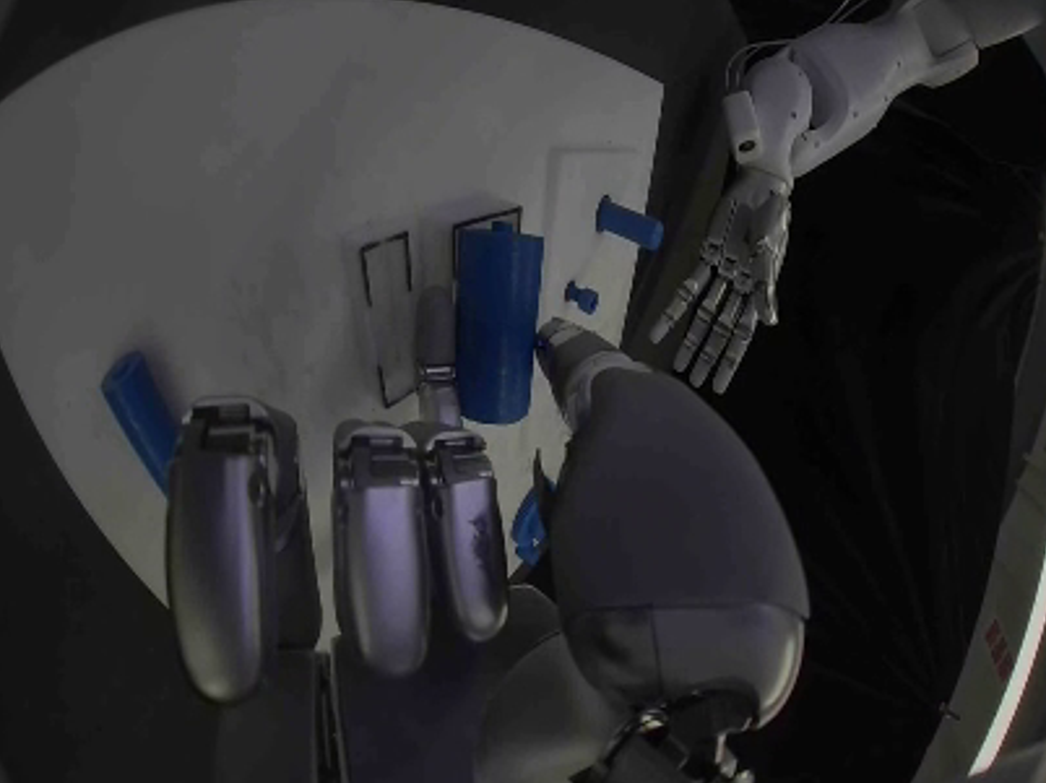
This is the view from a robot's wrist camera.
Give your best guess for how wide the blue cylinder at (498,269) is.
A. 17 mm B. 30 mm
B

